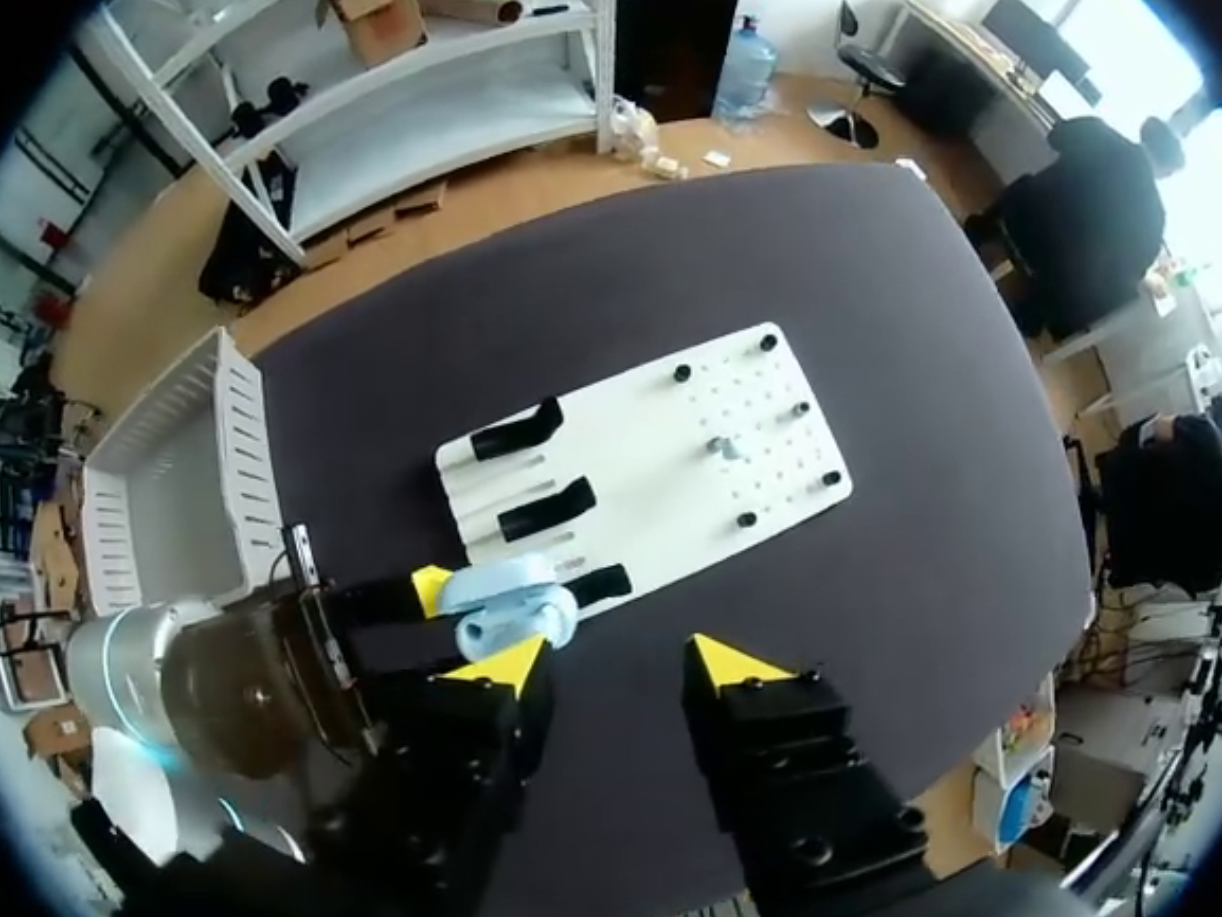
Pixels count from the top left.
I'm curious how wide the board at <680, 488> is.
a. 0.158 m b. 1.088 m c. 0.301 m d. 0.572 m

a. 0.158 m

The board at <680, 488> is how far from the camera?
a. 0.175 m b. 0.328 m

b. 0.328 m

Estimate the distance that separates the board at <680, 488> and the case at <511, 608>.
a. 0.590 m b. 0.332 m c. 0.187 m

c. 0.187 m

